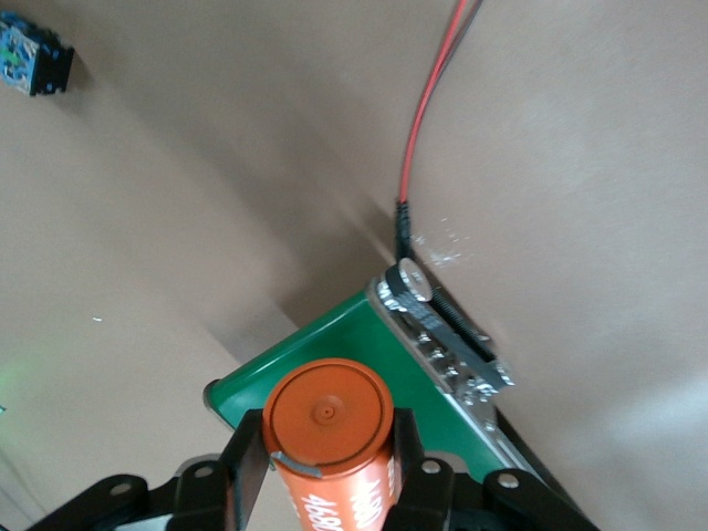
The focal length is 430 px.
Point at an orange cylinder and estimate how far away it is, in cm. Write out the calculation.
Location: (328, 414)
Opposite edges: (267, 449), (392, 442)
Size in pixels = sqrt((392 - 267)^2 + (449 - 442)^2) = 125 px
True size: about 4.0 cm
Distance = focal length * true size / size in pixels = 430 * 4.0 / 125 = 13.8 cm
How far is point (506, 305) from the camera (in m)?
0.302
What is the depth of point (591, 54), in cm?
22.7
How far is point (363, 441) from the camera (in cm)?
13.6
